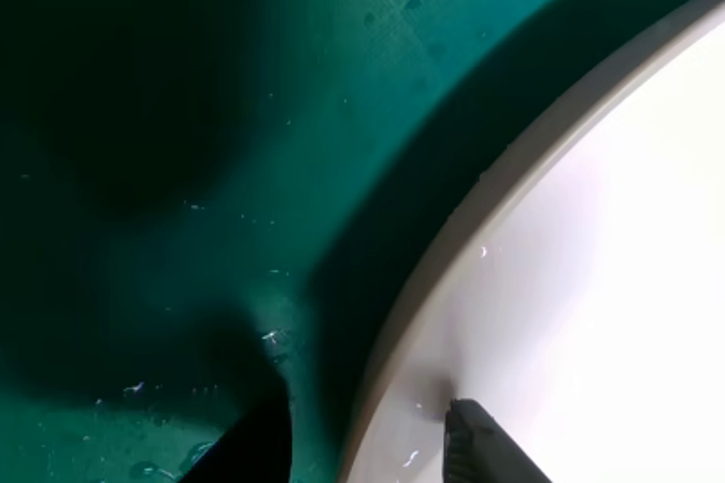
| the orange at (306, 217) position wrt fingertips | Not in view. |
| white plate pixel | (689, 255) |
